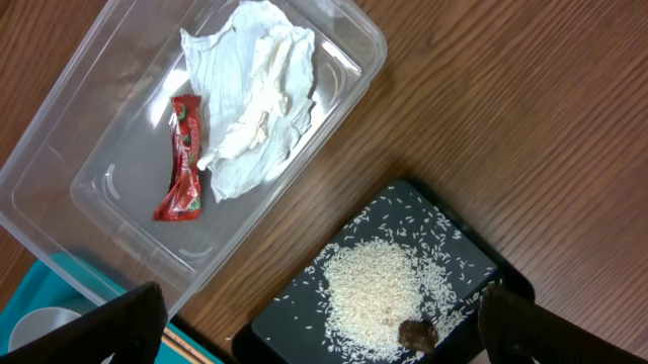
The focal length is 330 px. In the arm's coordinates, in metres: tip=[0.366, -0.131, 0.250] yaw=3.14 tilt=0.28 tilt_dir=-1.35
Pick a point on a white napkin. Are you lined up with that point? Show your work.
White napkin: pixel (248, 62)
Where the gripper would land: (337, 176)
Offset right in the picture ≈ -0.089 m
Offset up in the picture ≈ 0.114 m
Picture right, in the arm's axes = (cos(yaw), sin(yaw)) = (cos(3.14), sin(3.14)) = (-1.000, 0.002)
Picture up, in the arm's axes = (-sin(yaw), cos(yaw)) = (-0.002, -1.000)
Move = offset right × picture right + offset up × picture up = -0.089 × (-1.000, 0.002) + 0.114 × (-0.002, -1.000) = (0.089, -0.114) m
Goal = tip + move = (0.366, -0.131) + (0.089, -0.114) = (0.455, -0.245) m
Distance to move = √(0.089² + (-0.114)²) = 0.145 m
Lined up (within 0.02 m)? 0.145 ≥ 0.02, so no
